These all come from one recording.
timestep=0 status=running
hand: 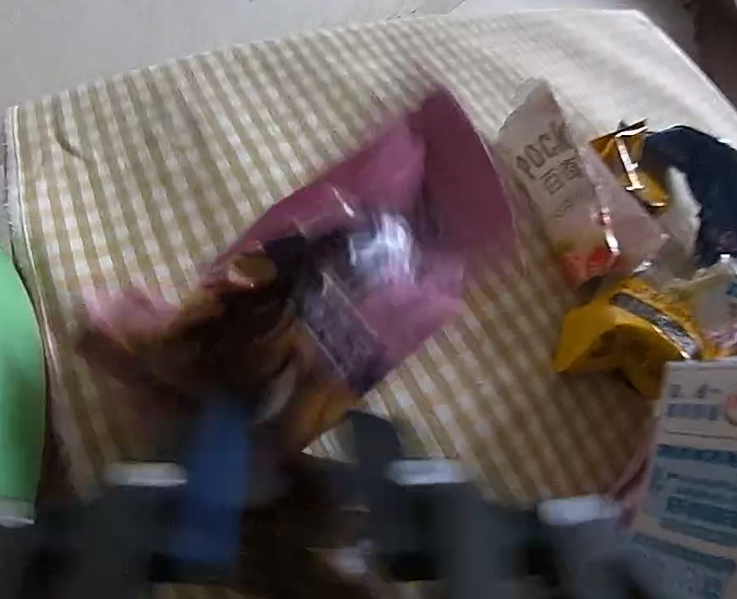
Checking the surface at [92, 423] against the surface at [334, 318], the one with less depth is the surface at [334, 318].
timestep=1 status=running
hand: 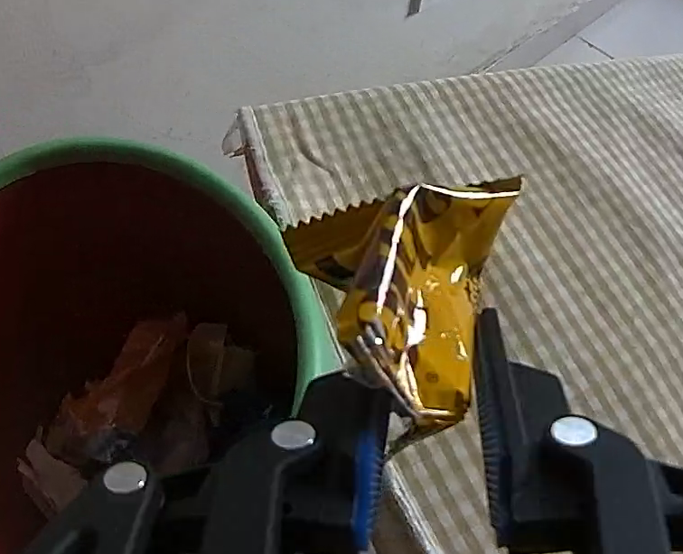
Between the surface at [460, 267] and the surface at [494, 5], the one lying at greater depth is the surface at [494, 5].
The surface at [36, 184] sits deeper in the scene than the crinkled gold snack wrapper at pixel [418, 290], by 178 mm.
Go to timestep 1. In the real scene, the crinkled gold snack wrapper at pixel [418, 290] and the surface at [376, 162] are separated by 230 mm, point to point.
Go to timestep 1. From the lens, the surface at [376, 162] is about 320 mm away.
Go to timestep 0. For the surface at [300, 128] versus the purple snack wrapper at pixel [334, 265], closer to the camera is the purple snack wrapper at pixel [334, 265].
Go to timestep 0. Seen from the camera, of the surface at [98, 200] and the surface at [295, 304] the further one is the surface at [98, 200].
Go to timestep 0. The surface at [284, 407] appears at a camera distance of 104 mm.
